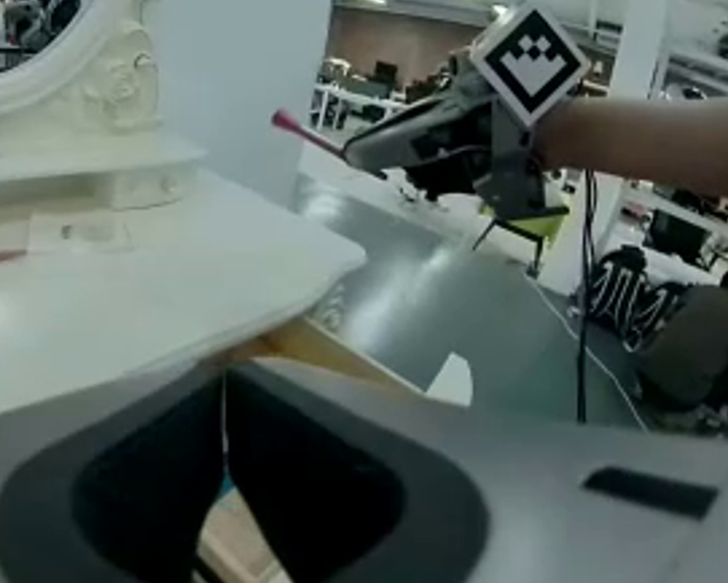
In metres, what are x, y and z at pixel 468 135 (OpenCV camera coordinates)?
(0.085, -0.113, 0.306)

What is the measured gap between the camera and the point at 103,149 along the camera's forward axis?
20.00 inches

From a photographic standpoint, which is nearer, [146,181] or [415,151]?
[415,151]

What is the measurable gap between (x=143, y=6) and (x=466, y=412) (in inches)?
27.74

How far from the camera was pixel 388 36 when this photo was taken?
471.9 centimetres

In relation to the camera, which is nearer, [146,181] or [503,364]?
[146,181]

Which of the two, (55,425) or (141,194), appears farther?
(141,194)

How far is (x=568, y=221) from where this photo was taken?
2594mm

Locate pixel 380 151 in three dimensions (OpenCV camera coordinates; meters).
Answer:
(0.017, -0.110, 0.322)

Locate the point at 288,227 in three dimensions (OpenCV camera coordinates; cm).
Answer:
(-12.4, -10.6, 68.4)

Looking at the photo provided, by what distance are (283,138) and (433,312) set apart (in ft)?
4.604

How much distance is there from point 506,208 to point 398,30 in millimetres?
5396

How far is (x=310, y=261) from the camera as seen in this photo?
2.006 ft

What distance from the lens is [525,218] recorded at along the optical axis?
345 mm

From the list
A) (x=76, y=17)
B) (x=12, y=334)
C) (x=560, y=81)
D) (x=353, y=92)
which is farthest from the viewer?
(x=353, y=92)

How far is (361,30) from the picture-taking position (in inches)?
184.13

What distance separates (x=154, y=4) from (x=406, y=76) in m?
5.009

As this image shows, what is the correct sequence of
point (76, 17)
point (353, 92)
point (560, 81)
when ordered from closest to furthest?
point (560, 81), point (76, 17), point (353, 92)

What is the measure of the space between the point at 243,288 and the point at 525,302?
2.339 metres

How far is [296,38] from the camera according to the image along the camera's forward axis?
887 mm

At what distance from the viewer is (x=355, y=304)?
206.7 cm

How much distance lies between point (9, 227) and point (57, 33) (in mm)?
310

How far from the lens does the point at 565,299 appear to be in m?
2.717
